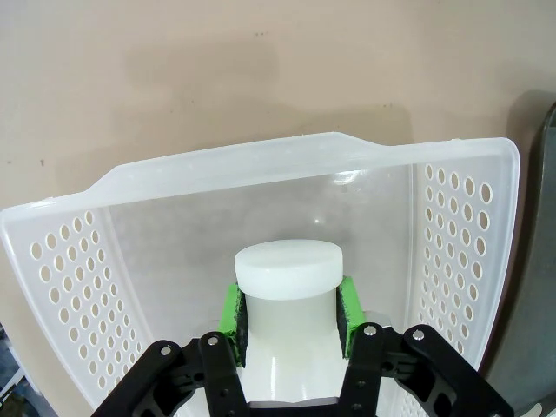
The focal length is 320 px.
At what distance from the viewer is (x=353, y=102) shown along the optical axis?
0.156 metres

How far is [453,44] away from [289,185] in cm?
12.8

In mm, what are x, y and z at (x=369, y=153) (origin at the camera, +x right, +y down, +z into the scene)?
(27, -17, 89)

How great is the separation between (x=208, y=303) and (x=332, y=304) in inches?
3.43

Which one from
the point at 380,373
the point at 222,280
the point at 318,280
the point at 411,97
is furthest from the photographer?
the point at 222,280

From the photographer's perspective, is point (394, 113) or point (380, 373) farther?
point (394, 113)

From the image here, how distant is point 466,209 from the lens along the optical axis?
0.125 metres

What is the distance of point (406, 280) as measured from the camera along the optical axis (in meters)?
0.188

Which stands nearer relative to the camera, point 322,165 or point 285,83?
point 322,165

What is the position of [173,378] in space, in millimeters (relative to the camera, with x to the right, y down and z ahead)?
(-35, 56, 92)

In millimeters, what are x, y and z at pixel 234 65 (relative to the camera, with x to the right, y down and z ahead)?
(-22, -75, 149)

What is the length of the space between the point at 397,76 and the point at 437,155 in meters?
0.084

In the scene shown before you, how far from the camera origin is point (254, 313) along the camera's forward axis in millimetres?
138

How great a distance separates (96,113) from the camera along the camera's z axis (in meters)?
0.154

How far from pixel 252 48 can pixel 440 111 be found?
11.0cm

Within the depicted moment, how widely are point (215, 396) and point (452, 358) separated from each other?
2.95 inches

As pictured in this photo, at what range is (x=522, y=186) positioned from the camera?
17.0 centimetres

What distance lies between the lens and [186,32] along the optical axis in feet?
0.467

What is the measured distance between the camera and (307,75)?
151 millimetres

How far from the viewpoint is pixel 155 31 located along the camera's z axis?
0.464ft

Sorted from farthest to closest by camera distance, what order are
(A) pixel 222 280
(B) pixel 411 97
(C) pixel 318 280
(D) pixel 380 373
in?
(A) pixel 222 280
(B) pixel 411 97
(C) pixel 318 280
(D) pixel 380 373

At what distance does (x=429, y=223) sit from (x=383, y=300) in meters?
0.062

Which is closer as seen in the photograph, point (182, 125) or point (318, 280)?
point (318, 280)
